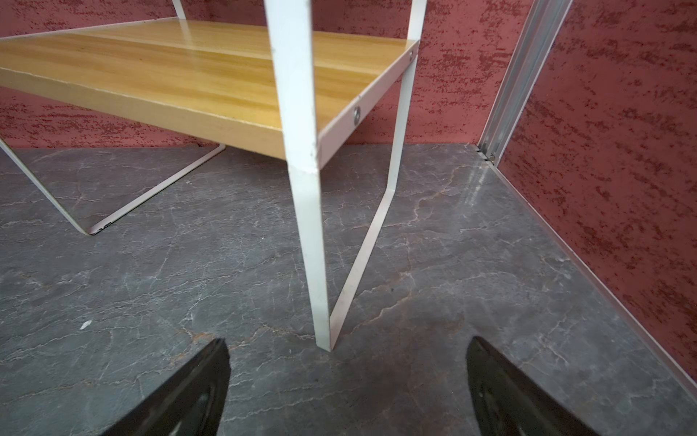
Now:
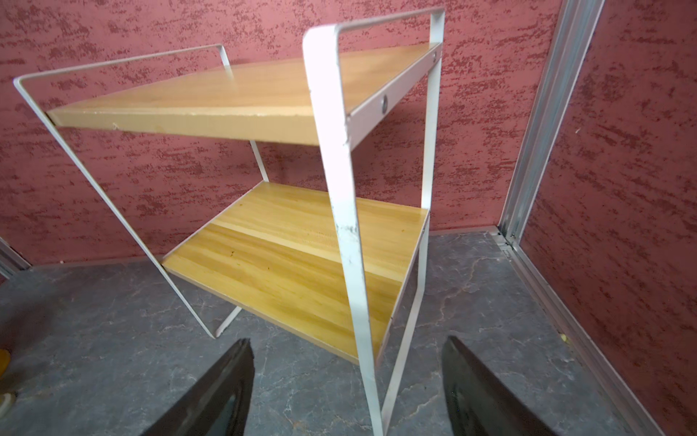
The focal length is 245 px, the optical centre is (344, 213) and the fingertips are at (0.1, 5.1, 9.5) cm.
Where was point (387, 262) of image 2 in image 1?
[353, 62]
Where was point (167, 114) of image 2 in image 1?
out of view
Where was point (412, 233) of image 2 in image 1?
[392, 50]
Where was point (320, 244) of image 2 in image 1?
[248, 49]
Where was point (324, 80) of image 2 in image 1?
out of view
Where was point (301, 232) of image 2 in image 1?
[219, 42]
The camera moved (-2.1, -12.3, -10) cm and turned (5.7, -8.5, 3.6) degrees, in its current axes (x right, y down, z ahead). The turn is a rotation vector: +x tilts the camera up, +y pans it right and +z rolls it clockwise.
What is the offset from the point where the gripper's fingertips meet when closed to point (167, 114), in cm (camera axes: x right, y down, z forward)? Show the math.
Match in image 1: out of view, so can't triangulate
Estimated depth ≈ 13.4 cm
Right of the camera ≈ -9.7 cm
Down from the camera ≈ -5.1 cm
Offset = (right, down, depth) - fingertips = (-9.7, -5.1, 13.4) - (0.1, 5.1, 9.5) = (-9.8, -10.2, 3.9) cm
If I closed now, would that point be between the fingertips? no
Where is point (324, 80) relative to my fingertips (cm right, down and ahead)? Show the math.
Match in image 1: out of view, so can't triangulate
Estimated depth ≈ 8.3 cm
Right of the camera ≈ -0.7 cm
Down from the camera ≈ -4.2 cm
Offset = (right, down, depth) - fingertips = (-0.7, -4.2, 8.3) - (0.1, 5.1, 9.5) = (-0.8, -9.3, -1.2) cm
If I closed now, would that point be between the fingertips? no
